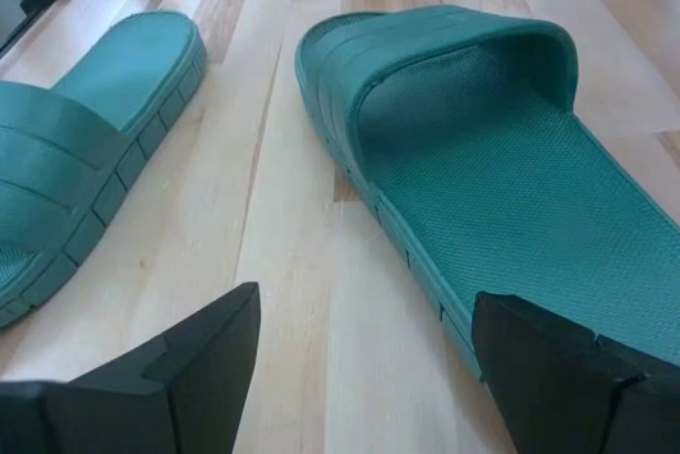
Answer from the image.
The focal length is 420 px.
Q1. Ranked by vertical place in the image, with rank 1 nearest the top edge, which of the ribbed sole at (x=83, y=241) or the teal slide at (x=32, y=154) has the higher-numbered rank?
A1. the ribbed sole

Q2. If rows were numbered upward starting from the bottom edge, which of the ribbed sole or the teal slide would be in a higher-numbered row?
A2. the teal slide

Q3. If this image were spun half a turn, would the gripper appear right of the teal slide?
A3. no

